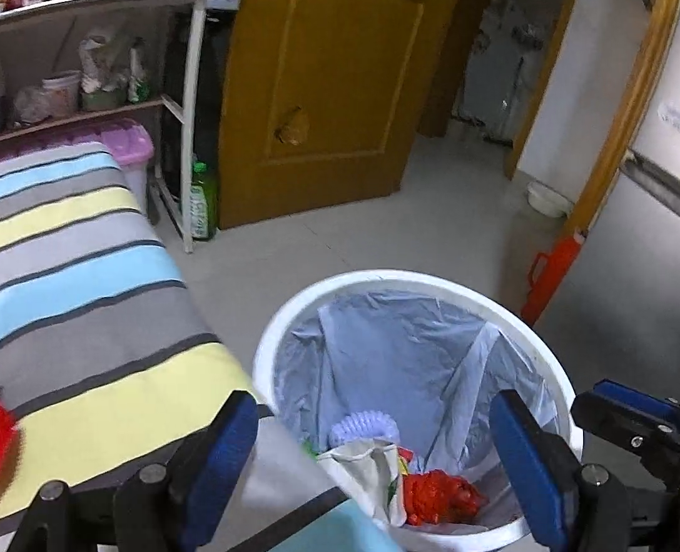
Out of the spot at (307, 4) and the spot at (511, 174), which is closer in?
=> spot at (307, 4)
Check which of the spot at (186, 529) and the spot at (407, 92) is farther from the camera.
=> spot at (407, 92)
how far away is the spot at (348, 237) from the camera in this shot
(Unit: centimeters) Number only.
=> 131
